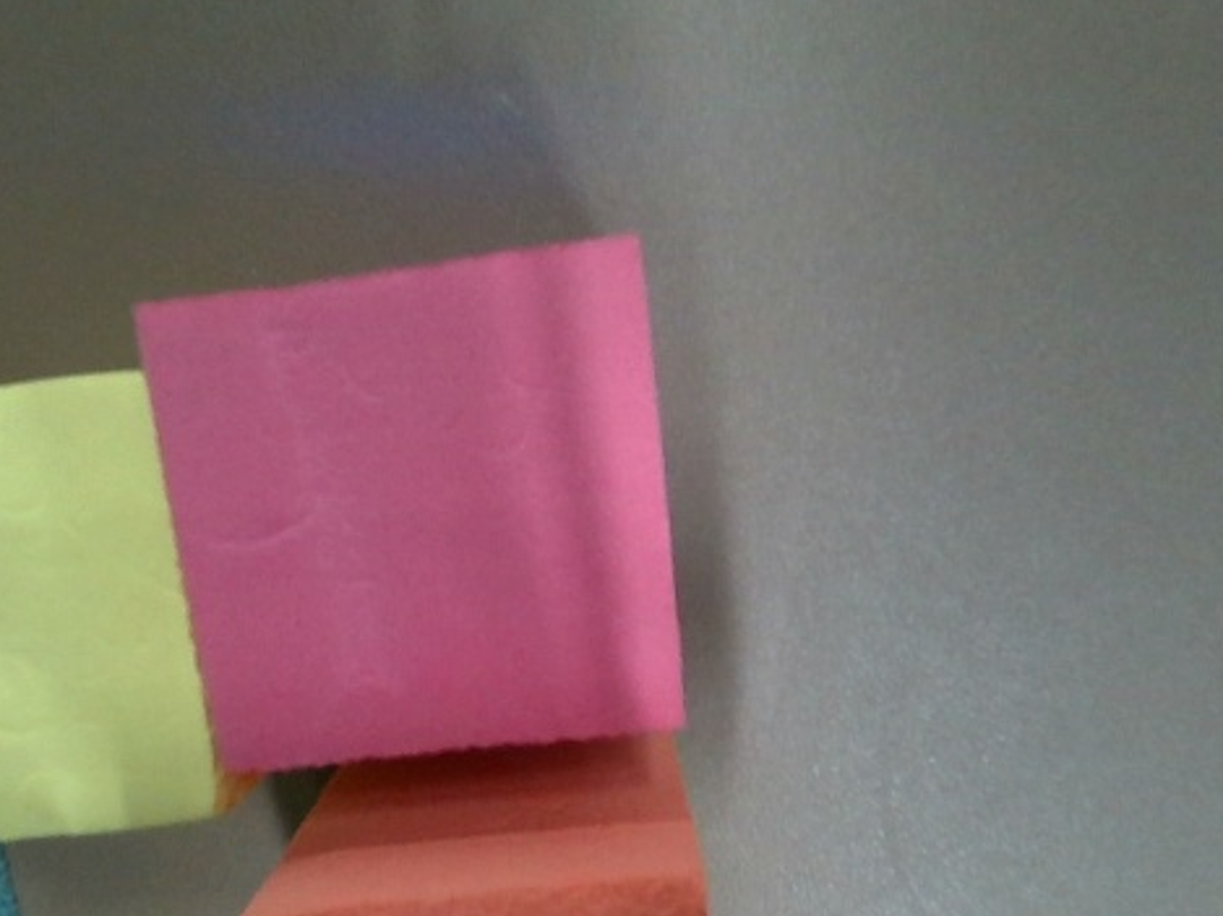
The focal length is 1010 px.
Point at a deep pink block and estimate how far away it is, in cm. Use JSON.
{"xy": [415, 452], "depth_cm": 11.9}
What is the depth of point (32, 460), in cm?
12.4
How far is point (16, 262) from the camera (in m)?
0.177
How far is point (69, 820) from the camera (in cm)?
13.2
